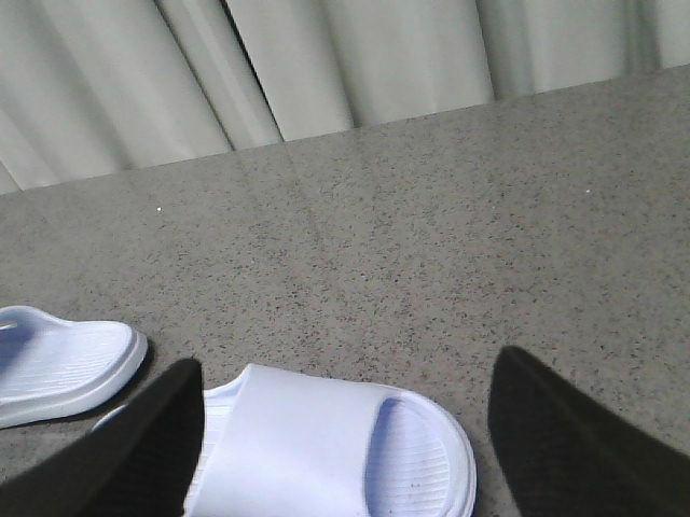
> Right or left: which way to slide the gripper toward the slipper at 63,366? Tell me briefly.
Left.
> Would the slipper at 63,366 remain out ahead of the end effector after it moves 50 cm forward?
no
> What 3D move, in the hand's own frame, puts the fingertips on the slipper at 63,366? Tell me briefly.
Go 21.1 cm left, 15.3 cm down and 24.6 cm forward.
